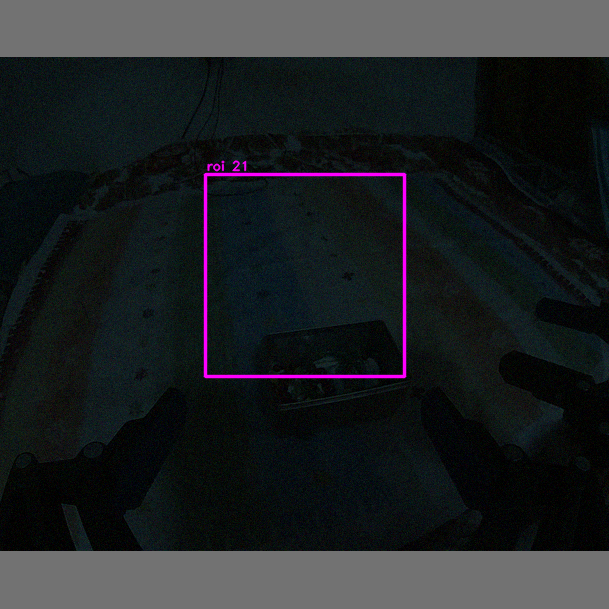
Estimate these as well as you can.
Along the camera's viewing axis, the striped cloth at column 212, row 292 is 45.0 cm out.
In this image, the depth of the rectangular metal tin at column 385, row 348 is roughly 32.1 cm.
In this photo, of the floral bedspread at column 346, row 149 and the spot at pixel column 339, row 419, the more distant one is the floral bedspread at column 346, row 149.
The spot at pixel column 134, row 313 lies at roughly 40.6 cm from the camera.
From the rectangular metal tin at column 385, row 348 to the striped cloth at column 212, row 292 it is 28.1 cm.
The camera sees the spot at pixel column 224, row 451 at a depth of 26.5 cm.
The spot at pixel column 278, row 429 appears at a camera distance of 27.3 cm.
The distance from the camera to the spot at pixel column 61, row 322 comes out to 38.1 cm.
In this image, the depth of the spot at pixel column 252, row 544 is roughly 19.0 cm.
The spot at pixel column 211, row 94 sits 79.7 cm from the camera.
